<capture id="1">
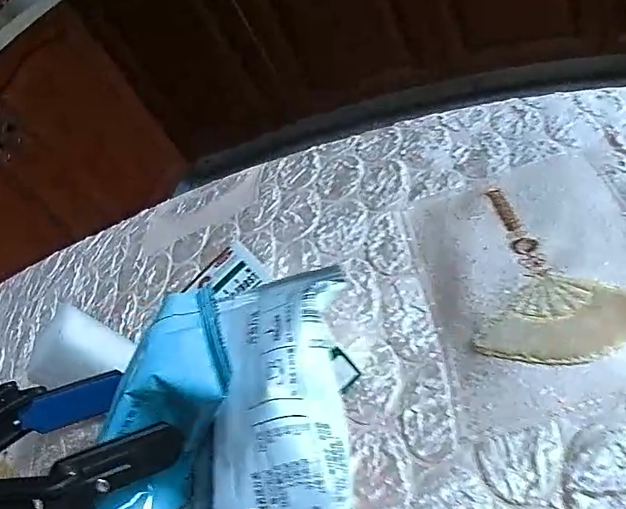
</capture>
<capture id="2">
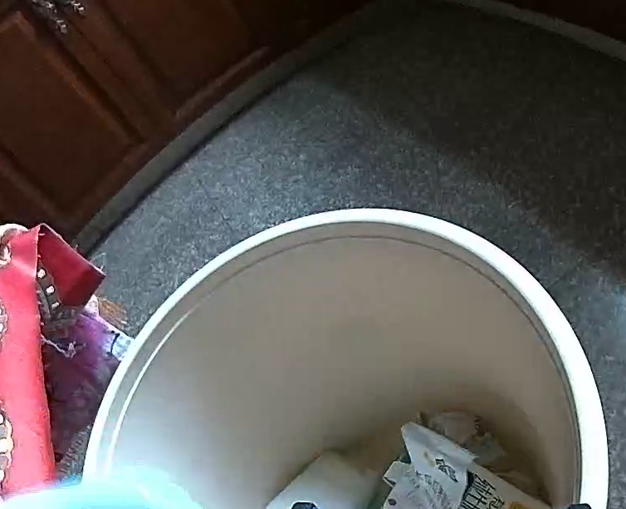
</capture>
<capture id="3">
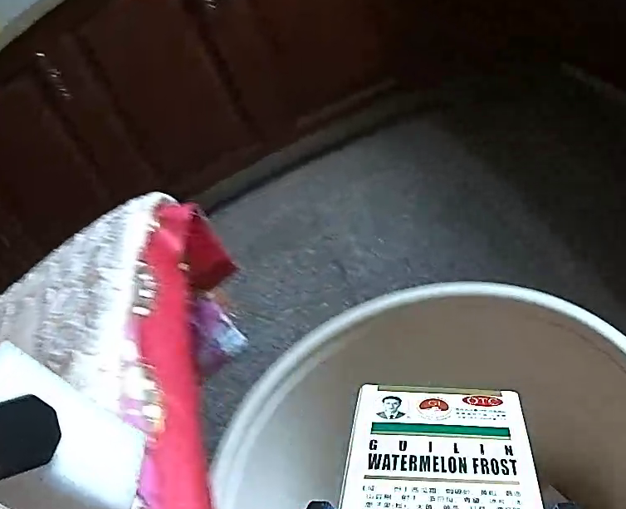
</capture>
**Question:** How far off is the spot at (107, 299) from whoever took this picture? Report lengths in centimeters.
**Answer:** The spot at (107, 299) is at a depth of 30.4 cm.

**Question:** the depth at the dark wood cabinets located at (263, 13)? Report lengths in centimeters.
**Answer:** The camera is separated from the dark wood cabinets located at (263, 13) by 118.3 cm.

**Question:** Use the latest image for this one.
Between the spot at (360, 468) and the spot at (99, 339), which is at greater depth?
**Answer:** Checking the spot at (360, 468) against the spot at (99, 339), the farther from the camera turns out to be the spot at (99, 339).

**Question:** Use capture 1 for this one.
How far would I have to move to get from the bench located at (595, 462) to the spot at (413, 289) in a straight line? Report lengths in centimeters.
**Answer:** The real-world distance between the bench located at (595, 462) and the spot at (413, 289) is approximately 11.1 cm.

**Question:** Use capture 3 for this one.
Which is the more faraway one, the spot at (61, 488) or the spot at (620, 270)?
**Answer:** For the spot at (61, 488) versus the spot at (620, 270), the deeper object is the spot at (620, 270).

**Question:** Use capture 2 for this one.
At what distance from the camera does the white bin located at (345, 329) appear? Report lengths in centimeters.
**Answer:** The z-distance from the camera to the white bin located at (345, 329) is 33.5 cm.

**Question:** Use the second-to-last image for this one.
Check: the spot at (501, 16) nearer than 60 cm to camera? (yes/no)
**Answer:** No

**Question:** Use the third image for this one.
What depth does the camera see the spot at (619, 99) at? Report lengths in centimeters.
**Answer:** Measured from the camera, the spot at (619, 99) is 113.7 cm away.

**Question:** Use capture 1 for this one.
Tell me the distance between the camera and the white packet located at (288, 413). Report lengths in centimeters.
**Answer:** Seen from the camera, the white packet located at (288, 413) lies at a depth of 16.6 cm.

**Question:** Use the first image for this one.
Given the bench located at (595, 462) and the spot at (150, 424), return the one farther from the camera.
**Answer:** Of the bench located at (595, 462) and the spot at (150, 424), the one farther from the camera is the spot at (150, 424).

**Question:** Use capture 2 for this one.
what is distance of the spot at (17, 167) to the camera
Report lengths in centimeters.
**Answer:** The range from the camera to the spot at (17, 167) is 115.1 cm.

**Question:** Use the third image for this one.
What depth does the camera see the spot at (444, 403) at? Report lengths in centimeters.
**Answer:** The camera's distance to the spot at (444, 403) comes out to 13.8 cm.

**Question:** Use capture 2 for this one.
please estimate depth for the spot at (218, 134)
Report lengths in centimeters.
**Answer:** The spot at (218, 134) appears at a camera distance of 141.3 cm.

